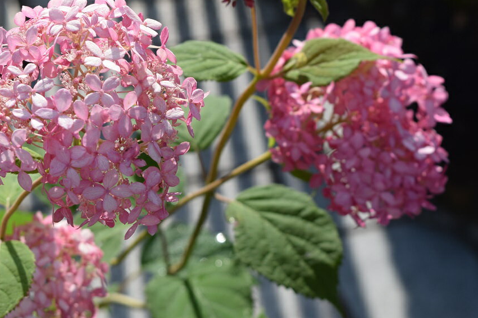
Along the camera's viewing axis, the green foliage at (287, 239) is 0.673 m out.
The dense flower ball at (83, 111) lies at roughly 0.519 m from the camera.
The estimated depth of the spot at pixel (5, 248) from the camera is 0.596 m.
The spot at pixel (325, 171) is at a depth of 0.651 m.
